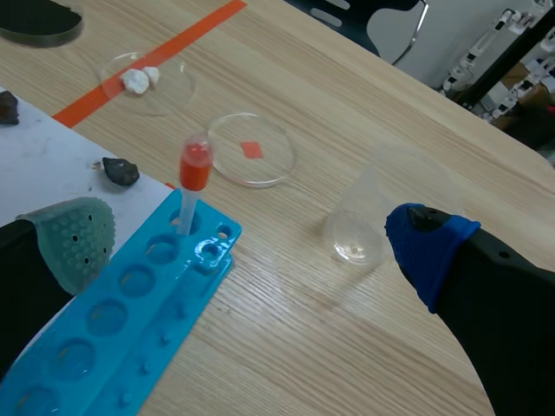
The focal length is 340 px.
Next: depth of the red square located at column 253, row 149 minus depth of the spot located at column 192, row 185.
204 millimeters.
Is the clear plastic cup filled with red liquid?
No
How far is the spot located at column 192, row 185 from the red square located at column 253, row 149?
210 millimeters.
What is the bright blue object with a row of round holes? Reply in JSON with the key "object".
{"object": "test tube rack"}
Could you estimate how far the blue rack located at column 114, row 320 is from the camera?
167 millimeters.
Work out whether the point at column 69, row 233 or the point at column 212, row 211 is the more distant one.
The point at column 212, row 211.
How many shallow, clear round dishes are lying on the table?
Two
